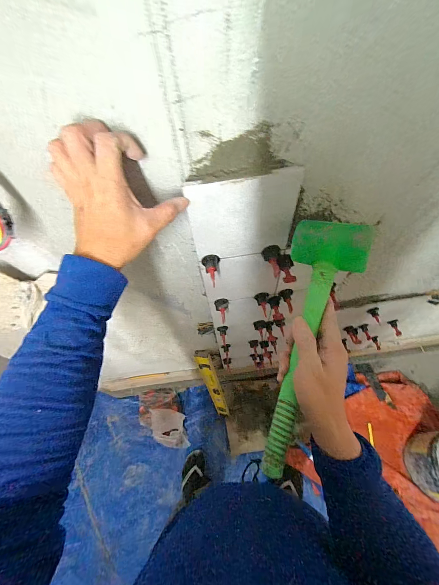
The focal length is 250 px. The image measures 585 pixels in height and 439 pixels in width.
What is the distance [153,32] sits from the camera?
0.203 metres

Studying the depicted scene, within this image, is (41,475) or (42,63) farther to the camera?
(41,475)

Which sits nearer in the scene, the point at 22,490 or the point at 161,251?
the point at 22,490

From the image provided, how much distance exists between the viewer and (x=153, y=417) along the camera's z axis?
1.257m

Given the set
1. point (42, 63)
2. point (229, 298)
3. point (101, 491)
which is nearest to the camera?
point (42, 63)

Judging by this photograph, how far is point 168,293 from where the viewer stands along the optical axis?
550mm

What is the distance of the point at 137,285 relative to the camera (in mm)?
519

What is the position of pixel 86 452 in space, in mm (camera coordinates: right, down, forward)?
(-653, 788, 1238)

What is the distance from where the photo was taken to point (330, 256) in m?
0.321

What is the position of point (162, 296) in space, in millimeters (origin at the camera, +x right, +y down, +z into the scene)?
(-127, 10, 557)

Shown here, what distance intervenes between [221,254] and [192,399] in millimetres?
1153

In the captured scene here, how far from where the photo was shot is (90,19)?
0.194 m

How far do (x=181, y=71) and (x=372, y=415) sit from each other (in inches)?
62.10

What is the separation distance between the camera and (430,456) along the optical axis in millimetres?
1020

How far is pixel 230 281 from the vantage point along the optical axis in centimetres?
53.0

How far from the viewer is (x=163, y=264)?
1.503ft

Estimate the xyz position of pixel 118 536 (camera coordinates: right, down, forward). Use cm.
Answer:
(-45.2, 109.4, 112.7)

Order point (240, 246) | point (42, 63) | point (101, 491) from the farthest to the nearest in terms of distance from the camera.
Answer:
point (101, 491), point (240, 246), point (42, 63)

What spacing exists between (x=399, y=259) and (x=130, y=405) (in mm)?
1358

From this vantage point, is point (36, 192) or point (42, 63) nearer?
point (42, 63)

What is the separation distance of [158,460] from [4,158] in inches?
55.13

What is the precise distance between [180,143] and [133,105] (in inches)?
2.19

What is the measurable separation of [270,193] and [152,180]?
14.9 centimetres
